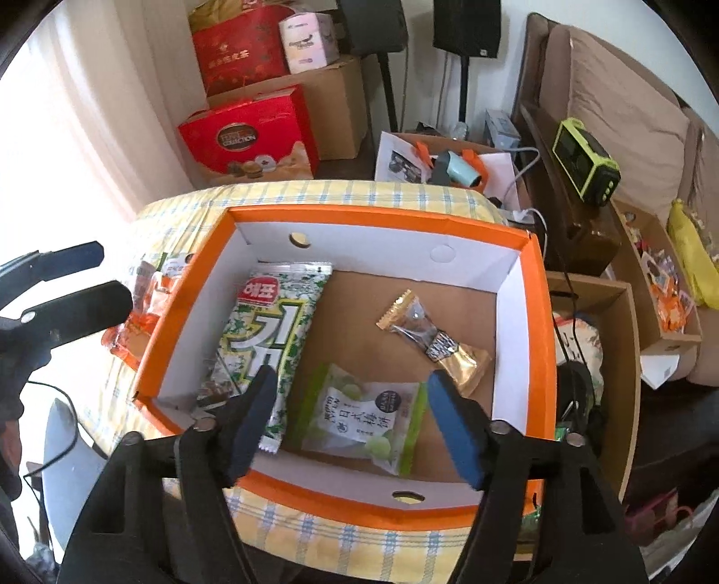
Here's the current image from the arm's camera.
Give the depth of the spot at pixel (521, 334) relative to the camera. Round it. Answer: Looks like 16 centimeters.
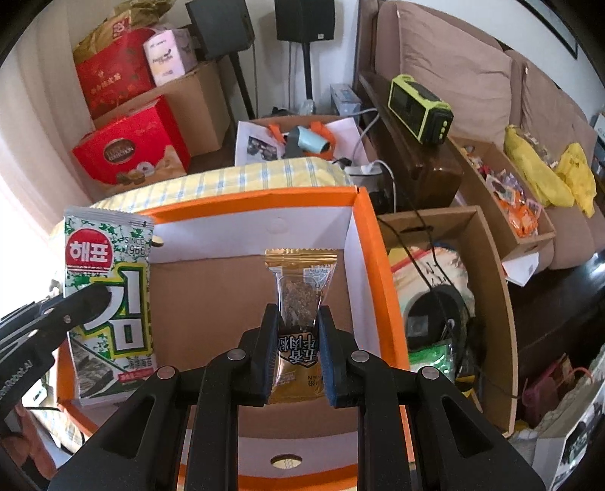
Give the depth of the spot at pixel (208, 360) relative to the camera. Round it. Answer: Looks like 17 centimeters.
